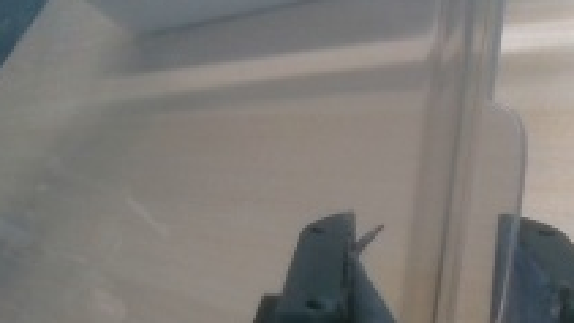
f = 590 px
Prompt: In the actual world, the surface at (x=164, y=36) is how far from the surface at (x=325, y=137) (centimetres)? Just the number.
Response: 16.9

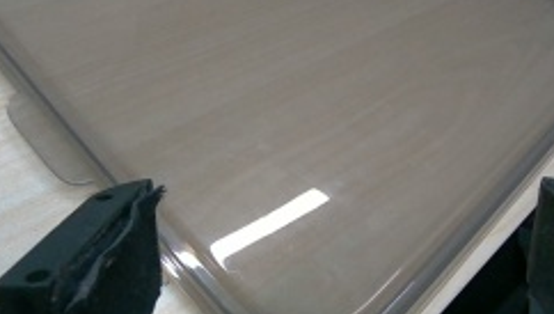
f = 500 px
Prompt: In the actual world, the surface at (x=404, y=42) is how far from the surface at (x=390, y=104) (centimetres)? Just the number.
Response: 5.1

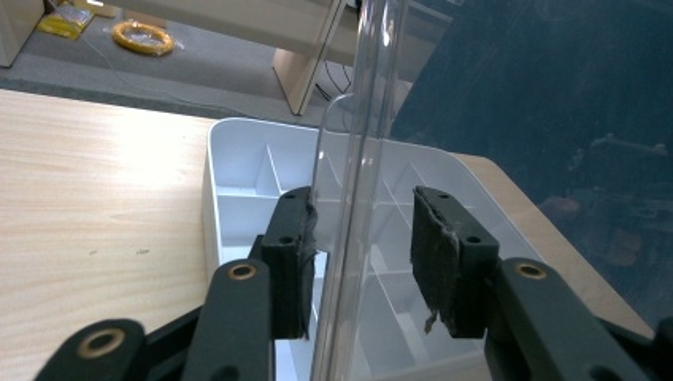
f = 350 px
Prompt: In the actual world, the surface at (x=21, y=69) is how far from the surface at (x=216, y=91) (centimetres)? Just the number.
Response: 72.4

